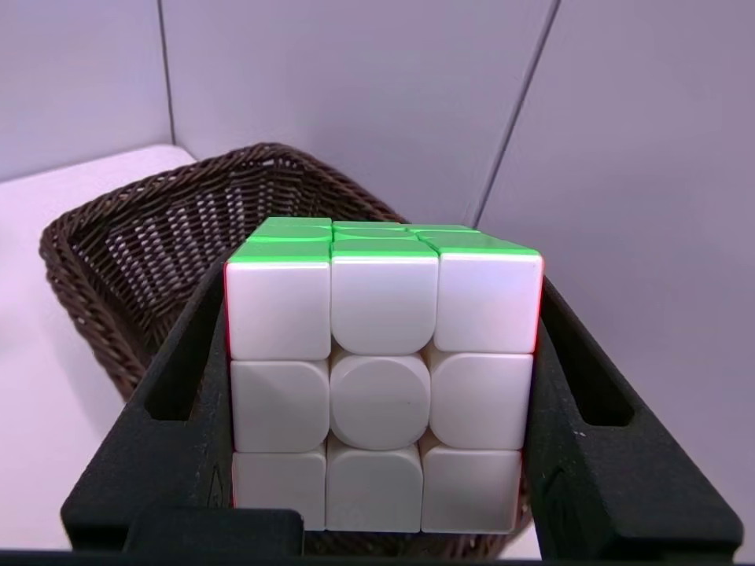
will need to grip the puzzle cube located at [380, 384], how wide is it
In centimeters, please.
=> 2.0 cm
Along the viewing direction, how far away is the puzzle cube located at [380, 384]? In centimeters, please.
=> 10.2 cm
